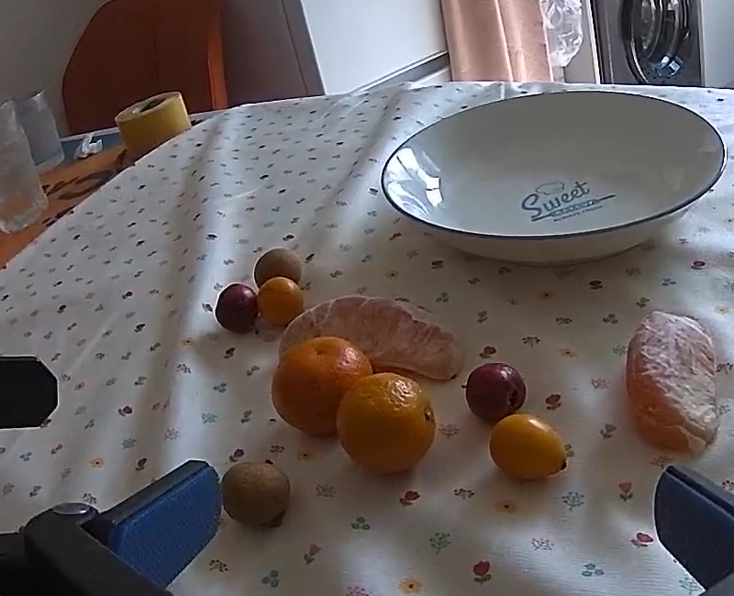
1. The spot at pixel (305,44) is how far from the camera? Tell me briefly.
I'd estimate 1173 mm.
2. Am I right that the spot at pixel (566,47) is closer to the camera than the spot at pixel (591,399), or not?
no
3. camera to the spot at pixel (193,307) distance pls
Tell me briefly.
The depth is 398 mm.
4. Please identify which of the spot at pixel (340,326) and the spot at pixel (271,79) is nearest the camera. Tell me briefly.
The spot at pixel (340,326) is the nearer one.
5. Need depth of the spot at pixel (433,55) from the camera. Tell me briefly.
Around 1356 mm.
